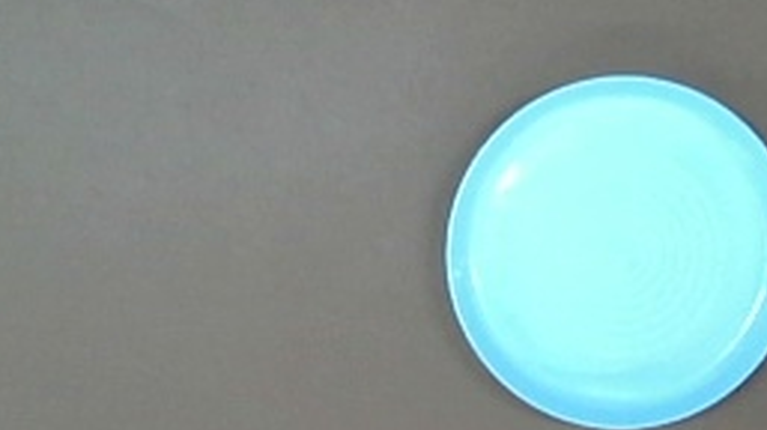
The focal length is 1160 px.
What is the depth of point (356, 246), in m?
0.636
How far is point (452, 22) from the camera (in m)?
0.618
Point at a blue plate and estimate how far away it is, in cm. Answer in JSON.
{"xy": [622, 228], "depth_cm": 61.7}
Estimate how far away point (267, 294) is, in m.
0.642
